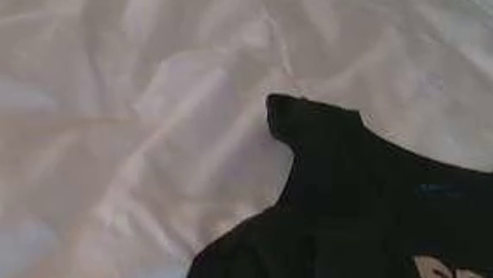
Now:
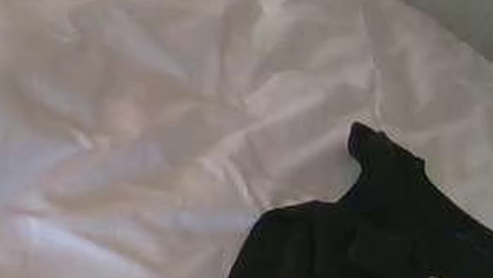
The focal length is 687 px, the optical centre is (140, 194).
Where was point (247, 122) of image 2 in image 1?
[143, 135]
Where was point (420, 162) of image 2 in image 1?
[354, 114]
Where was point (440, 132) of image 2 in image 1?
[360, 67]
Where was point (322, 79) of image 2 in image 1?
[216, 51]
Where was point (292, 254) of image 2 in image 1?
out of view
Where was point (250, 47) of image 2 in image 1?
[125, 41]
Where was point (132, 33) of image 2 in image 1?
out of view
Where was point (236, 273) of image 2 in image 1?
out of view
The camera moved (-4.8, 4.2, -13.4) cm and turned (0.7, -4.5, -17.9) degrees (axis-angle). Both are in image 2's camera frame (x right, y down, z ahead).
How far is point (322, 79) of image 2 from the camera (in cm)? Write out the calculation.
Match in image 1: (216, 51)
Lens distortion: small
Corrected for the turn = (216, 51) rotated by (-0.7, 4.5, 17.9) degrees = (310, 97)
Disparity in y = 97 - 79 = 18 px
Pixels from centre = 97 - 194 = -97 px
Depth = (focal length * move down - pixels from centre * move ahead) / disparity = (687 * 4.2 - (-97) * (-13.4)) / 18 = (2885.4 - 1299.8) / 18 = 1585.6 / 18 = 88.1 cm
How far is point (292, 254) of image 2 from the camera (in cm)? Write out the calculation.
Match in image 1: out of view, so can't triangulate
Estimated depth ≈ 50.6 cm
